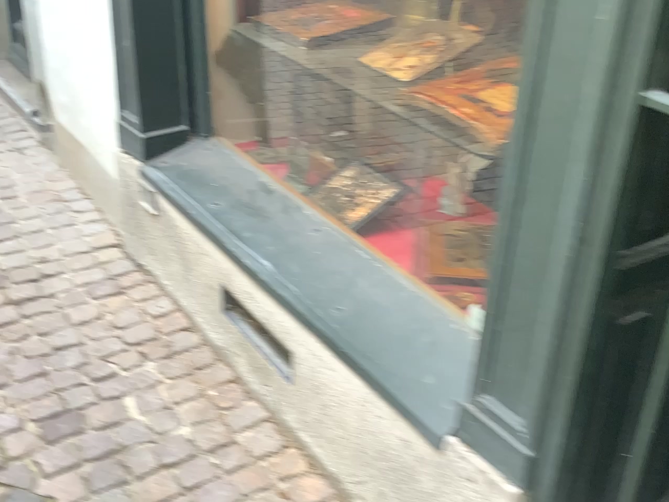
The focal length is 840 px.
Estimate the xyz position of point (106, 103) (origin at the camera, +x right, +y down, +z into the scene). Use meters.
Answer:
(-0.72, -0.47, 2.73)

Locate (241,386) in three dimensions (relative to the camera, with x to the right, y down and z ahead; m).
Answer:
(-0.25, 0.37, 2.28)

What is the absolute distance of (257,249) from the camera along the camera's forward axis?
2.11 m

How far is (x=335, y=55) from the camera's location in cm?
222

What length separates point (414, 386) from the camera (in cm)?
162

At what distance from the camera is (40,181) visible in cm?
338

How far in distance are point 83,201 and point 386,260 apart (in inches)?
62.2

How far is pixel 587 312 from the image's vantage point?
4.12 ft

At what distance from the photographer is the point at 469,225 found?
7.19 feet

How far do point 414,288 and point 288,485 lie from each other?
0.55 m

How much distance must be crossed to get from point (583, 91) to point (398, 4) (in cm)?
159

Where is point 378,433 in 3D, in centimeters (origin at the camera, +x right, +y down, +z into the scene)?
(9, 37, 166)

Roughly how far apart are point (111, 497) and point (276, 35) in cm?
128

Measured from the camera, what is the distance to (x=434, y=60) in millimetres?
2132

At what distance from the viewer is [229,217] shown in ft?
7.44

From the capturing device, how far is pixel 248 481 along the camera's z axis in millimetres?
1963

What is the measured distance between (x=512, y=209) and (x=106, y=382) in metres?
1.40

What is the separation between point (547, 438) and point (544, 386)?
0.12m
